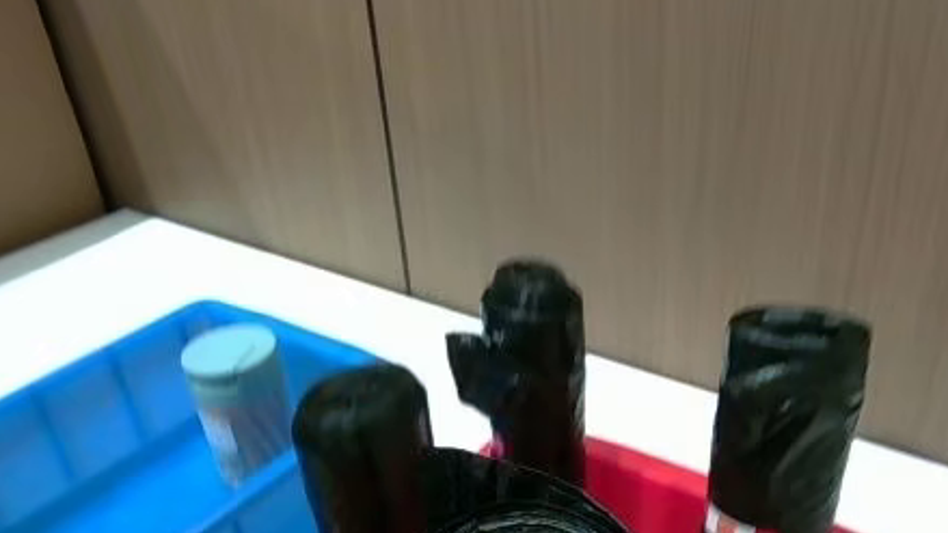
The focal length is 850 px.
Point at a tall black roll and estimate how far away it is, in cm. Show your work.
Location: (789, 404)
Opposite edges: (712, 505), (829, 524)
Apparent span = √((829 − 712)² + (524 − 505)²) = 119 px
Real span ≈ 4.0 cm
Depth = focal length × real span / apparent span = 850 × 4.0 / 119 = 28.6 cm
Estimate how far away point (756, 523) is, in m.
0.288
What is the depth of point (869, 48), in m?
0.386
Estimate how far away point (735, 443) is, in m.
0.279
